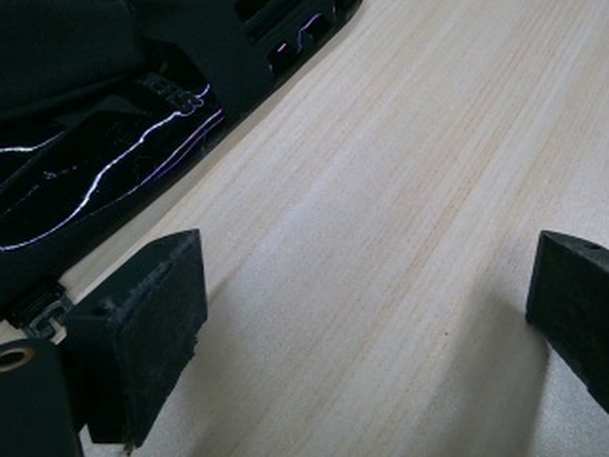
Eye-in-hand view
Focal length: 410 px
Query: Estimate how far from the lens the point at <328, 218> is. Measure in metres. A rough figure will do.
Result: 0.12 m
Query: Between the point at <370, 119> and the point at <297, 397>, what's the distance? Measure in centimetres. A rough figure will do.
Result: 9 cm
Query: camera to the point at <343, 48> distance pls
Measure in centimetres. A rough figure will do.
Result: 15 cm
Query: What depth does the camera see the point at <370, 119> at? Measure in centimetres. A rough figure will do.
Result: 13 cm
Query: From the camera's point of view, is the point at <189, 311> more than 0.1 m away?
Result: no
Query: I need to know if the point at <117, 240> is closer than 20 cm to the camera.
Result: yes
